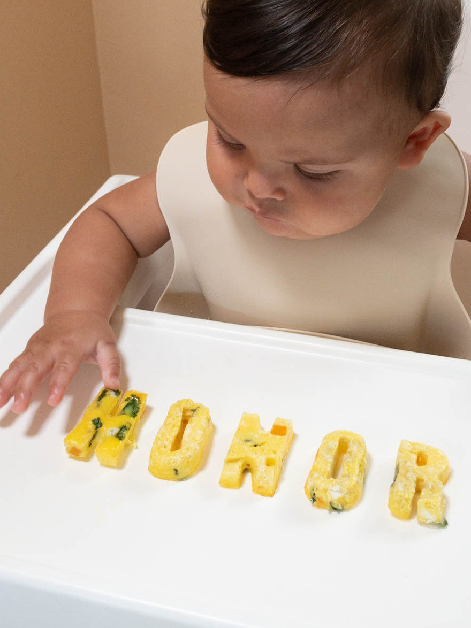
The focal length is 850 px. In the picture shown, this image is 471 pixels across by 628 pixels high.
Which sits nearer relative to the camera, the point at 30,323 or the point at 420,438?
the point at 420,438

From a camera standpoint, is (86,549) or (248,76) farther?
(248,76)

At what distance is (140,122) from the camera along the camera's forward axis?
1411 millimetres

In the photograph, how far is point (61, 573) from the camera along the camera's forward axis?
0.43m

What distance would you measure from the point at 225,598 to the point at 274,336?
0.69 feet

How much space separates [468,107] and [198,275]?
31 cm

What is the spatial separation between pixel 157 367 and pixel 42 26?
0.79m

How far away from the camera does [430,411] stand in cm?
53

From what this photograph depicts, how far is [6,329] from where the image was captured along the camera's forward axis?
2.03 feet

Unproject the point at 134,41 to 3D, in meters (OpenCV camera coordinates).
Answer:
(-0.16, -0.43, 1.34)

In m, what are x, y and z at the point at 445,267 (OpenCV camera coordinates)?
(0.18, -0.04, 0.72)

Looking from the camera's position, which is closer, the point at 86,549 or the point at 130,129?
the point at 86,549

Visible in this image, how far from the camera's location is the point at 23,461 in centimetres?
50

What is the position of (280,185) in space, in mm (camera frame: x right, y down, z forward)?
(30, -86, 562)

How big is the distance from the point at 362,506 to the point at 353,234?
0.30m

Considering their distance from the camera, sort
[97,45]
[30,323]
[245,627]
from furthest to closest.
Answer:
[97,45], [30,323], [245,627]

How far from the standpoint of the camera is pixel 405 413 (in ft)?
1.73

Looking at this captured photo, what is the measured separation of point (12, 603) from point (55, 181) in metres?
0.94

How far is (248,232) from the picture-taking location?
2.36 ft

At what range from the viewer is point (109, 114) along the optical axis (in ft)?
4.66

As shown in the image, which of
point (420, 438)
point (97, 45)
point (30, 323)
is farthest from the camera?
point (97, 45)

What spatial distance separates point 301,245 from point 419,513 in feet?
1.03

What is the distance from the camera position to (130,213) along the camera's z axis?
729 millimetres
